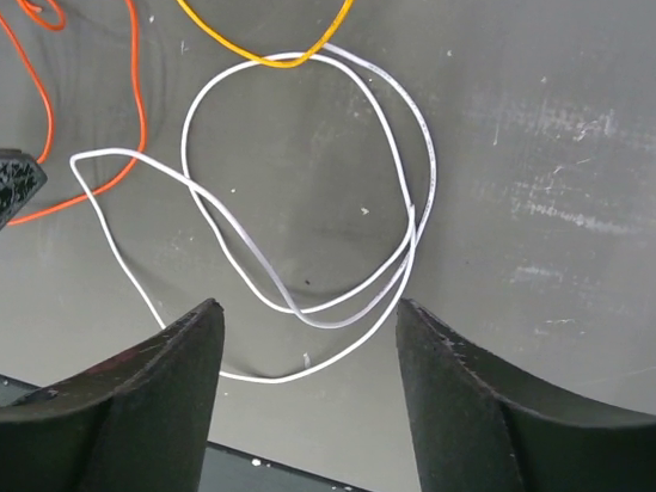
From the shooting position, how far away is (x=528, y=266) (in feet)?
0.579

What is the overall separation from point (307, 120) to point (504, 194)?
7.8 centimetres

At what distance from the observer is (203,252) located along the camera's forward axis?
0.672ft

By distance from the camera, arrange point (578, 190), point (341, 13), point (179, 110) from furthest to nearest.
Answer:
1. point (179, 110)
2. point (578, 190)
3. point (341, 13)

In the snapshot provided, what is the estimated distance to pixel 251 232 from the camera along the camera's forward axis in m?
0.197

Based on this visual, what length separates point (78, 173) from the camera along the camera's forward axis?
207 mm

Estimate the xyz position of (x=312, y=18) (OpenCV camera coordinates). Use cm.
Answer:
(-0.6, -8.2, 16.8)

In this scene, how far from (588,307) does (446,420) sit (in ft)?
0.367

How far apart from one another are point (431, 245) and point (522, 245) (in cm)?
3.3

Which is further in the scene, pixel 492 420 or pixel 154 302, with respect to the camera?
pixel 154 302

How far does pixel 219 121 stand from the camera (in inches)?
7.33

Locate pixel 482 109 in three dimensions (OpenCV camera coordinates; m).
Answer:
(0.054, -0.048, 0.164)

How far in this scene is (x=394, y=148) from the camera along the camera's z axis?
17.4 centimetres

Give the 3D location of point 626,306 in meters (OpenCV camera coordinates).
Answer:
(0.110, 0.022, 0.173)

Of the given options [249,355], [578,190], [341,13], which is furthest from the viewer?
[249,355]

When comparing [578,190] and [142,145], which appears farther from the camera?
[142,145]

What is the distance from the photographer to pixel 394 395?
20.5 centimetres

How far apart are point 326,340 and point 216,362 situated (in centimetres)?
7.6

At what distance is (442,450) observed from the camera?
95mm

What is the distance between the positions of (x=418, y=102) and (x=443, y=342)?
0.318ft

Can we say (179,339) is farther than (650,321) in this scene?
No

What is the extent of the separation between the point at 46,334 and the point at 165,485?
18.8 cm

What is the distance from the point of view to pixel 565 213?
168 mm
